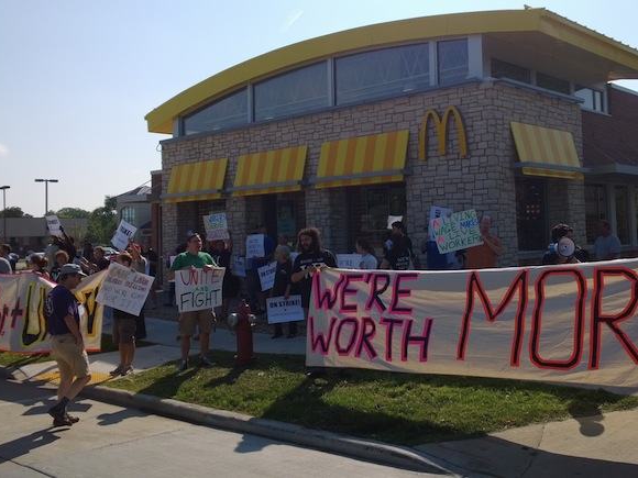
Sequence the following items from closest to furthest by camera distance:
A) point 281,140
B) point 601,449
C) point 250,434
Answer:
point 601,449
point 250,434
point 281,140

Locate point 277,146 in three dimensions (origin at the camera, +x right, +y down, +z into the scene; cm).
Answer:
(-106, -237, 1727)

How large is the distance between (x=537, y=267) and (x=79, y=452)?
465 cm

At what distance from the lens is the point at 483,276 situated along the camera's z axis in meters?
6.62

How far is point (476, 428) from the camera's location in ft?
20.5

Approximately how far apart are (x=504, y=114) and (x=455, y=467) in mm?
9419

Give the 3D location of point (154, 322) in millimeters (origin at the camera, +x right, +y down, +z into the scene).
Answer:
(-3575, 1817, 14621)

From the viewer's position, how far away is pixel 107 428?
730cm

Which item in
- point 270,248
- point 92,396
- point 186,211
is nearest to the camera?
point 92,396

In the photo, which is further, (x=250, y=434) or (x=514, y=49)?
(x=514, y=49)

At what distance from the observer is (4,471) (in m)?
5.76

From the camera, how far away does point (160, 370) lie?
9.58m

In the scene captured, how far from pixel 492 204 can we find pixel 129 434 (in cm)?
850

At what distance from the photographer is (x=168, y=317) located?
1528 cm

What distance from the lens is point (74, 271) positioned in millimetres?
7552

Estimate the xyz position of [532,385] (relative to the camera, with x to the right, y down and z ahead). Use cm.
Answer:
(238, 163, 748)

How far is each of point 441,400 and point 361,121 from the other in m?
9.42

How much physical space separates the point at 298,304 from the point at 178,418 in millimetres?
3057

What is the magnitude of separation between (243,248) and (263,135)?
307 cm

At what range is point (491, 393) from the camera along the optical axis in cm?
716

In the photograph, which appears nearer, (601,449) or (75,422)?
(601,449)

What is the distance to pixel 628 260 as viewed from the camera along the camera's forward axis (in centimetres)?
583

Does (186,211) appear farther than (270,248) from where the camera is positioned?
Yes
